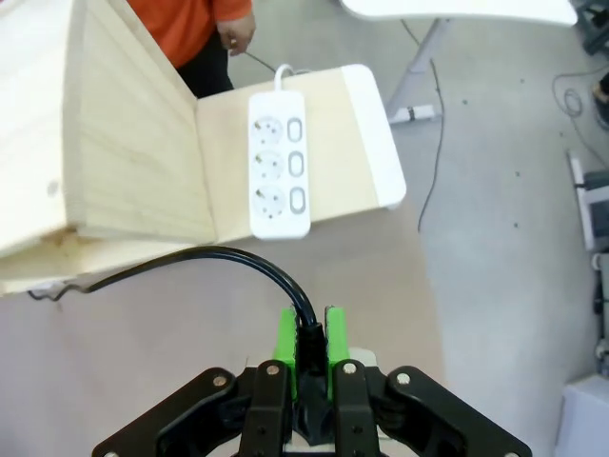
[request] the depth at the white power strip at [278, 164]?
[reply] The white power strip at [278, 164] sits about 38.9 cm away.
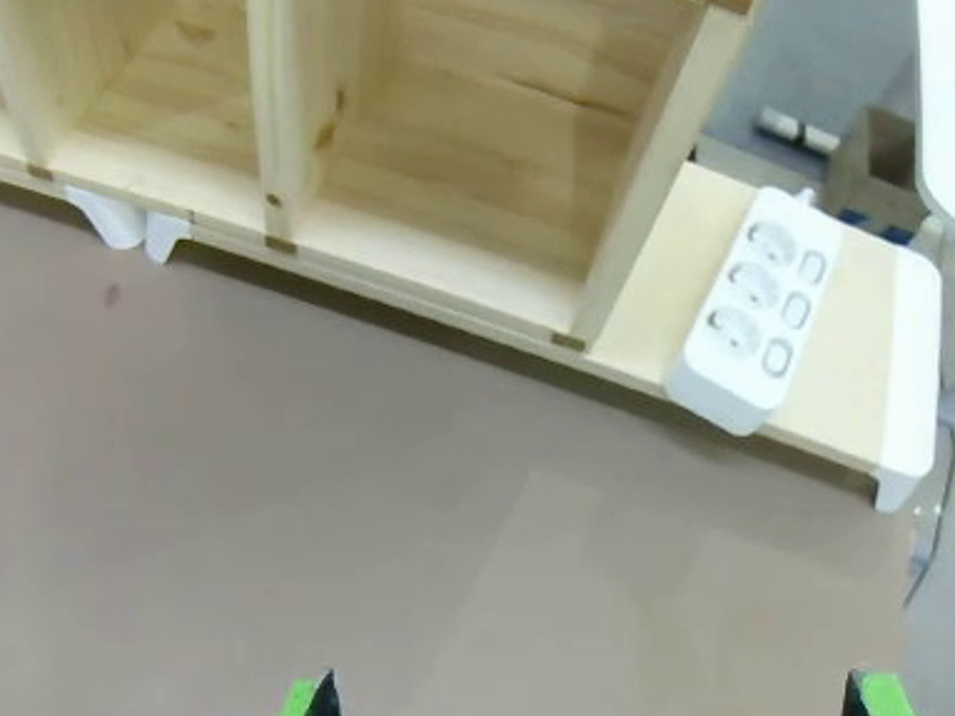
[request] the depth at the white power strip at [769, 305]?
[reply] The white power strip at [769, 305] sits about 56.0 cm away.
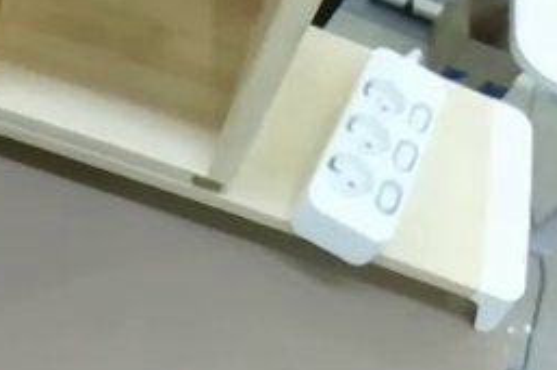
[request] the depth at the power strip at [376, 148]?
[reply] The power strip at [376, 148] sits about 56.0 cm away.
